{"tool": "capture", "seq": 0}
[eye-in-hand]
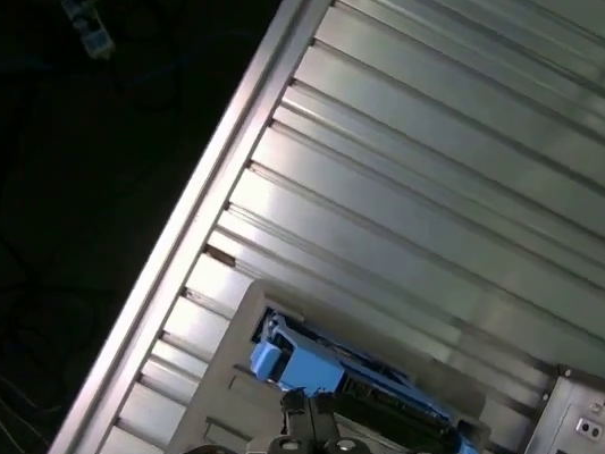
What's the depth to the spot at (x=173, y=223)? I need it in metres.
around 0.368 m
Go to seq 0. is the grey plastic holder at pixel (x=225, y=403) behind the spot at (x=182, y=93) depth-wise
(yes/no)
no
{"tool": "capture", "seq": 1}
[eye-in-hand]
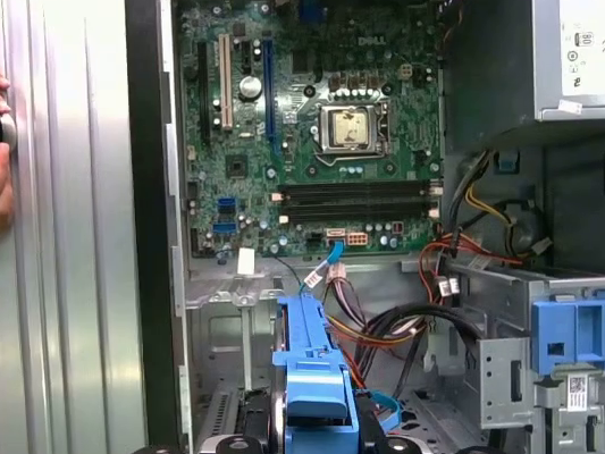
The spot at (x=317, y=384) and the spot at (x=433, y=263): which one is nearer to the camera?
the spot at (x=317, y=384)
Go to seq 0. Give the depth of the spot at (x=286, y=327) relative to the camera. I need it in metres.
around 0.261 m
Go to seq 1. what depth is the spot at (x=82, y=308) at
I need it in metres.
around 0.436 m
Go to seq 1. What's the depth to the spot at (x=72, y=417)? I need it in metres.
around 0.439 m
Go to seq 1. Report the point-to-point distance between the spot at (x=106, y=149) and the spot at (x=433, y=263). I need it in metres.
around 0.340 m
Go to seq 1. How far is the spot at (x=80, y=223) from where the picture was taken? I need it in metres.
around 0.435 m
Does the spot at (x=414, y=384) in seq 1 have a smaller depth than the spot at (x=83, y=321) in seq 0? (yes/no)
yes
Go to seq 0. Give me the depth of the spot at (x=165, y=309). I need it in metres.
around 0.363 m
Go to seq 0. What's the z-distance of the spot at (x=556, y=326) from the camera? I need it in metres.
around 0.387 m
